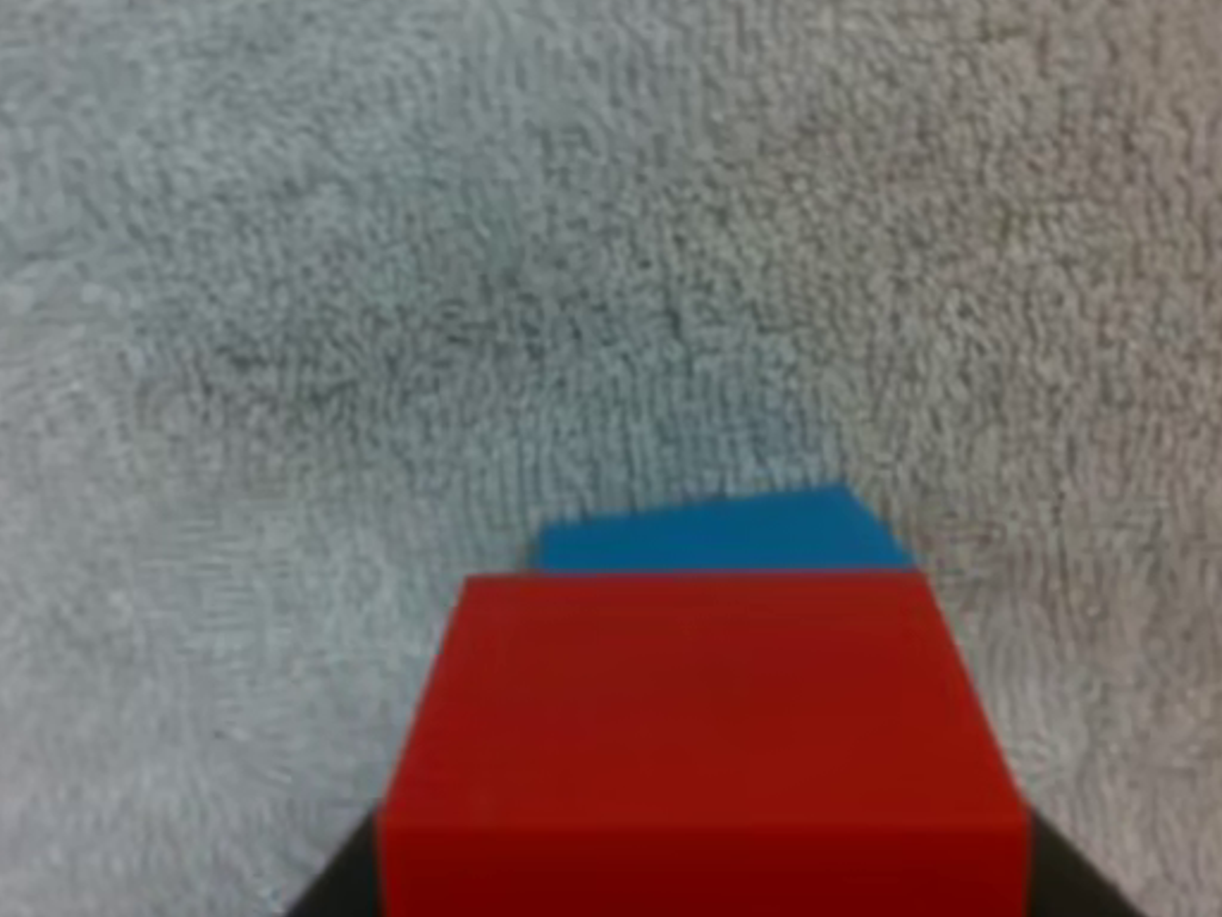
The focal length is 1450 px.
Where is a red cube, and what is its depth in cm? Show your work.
Position in the image: (705, 789)
Edge pixels: (387, 798), (1017, 798)
Apparent size = 1017 - 387 = 630 px
Actual size ≈ 3.8 cm
Depth = focal length × actual size / apparent size = 1450 × 3.8 / 630 = 8.7 cm
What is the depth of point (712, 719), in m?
0.097
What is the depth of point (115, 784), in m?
0.185
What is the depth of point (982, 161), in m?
0.171
